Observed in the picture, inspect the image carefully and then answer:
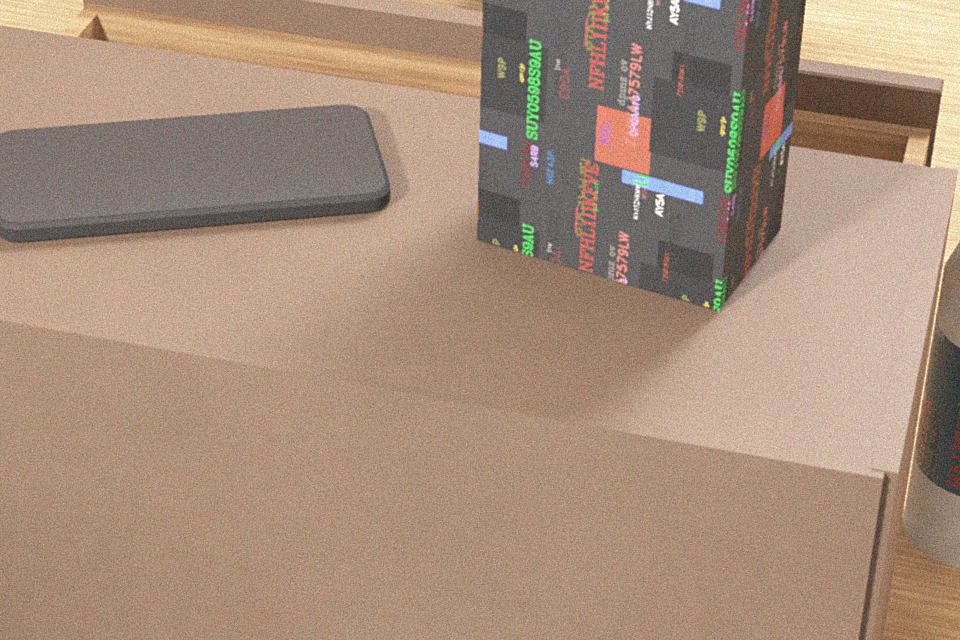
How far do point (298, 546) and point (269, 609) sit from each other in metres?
0.035

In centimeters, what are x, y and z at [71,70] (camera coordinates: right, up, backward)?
(-16.4, 10.0, -94.7)

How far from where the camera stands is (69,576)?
866 mm

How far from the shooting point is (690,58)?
76.9 cm

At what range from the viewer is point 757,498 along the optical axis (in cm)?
76.2

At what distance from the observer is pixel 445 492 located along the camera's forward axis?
796 millimetres

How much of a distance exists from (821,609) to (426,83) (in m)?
0.342

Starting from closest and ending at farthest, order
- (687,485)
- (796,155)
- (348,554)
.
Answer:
(687,485) → (348,554) → (796,155)

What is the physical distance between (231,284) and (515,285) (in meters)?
0.099

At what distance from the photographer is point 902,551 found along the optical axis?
1070 mm

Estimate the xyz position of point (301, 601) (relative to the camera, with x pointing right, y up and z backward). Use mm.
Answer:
(-64, -101, -842)

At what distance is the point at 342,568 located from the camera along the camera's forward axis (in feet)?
2.716

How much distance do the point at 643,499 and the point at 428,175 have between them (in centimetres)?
17.6

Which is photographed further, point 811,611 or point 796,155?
point 796,155

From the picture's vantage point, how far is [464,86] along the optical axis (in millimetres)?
1020

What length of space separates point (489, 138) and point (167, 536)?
0.182 metres

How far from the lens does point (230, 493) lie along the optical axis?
0.822 metres

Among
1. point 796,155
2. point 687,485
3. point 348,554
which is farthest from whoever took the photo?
point 796,155

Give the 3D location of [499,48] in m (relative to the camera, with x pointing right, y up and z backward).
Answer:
(0.007, 0.092, -0.803)

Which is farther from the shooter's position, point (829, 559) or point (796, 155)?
point (796, 155)

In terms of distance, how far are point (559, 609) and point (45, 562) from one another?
0.195 meters

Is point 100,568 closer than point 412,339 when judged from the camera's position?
No

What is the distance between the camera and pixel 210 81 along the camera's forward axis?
3.092 ft
